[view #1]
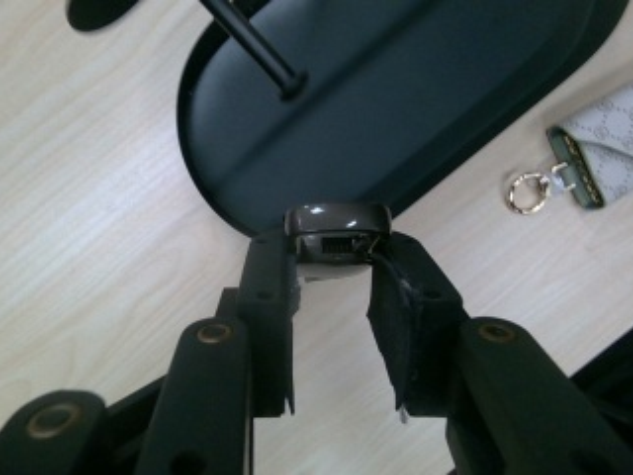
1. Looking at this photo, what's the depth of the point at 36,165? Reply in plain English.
In camera coordinates, the point at 36,165 has a depth of 255 millimeters.
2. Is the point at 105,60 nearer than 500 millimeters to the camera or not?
Yes.
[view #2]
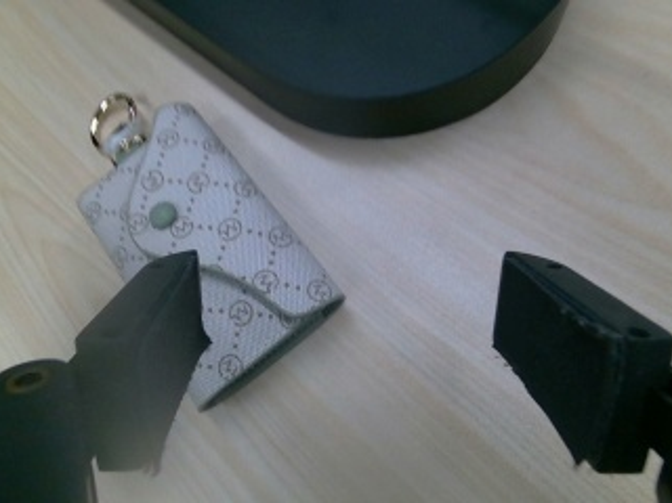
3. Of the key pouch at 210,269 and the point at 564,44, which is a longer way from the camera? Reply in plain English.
Measured from the camera, the farther of the key pouch at 210,269 and the point at 564,44 is the point at 564,44.
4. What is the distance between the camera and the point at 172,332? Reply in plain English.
The point at 172,332 has a depth from the camera of 80 millimeters.
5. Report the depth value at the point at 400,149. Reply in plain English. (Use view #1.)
The camera sees the point at 400,149 at a depth of 282 millimeters.
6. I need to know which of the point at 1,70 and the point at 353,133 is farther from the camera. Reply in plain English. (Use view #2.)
From the camera's viewpoint, the farther of the point at 1,70 and the point at 353,133 is the point at 1,70.
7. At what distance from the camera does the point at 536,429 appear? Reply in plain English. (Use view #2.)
The depth of the point at 536,429 is 152 millimeters.
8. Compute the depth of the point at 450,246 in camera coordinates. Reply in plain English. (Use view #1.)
The camera is separated from the point at 450,246 by 297 millimeters.
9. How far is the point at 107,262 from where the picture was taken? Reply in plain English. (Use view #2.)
The camera is separated from the point at 107,262 by 192 millimeters.
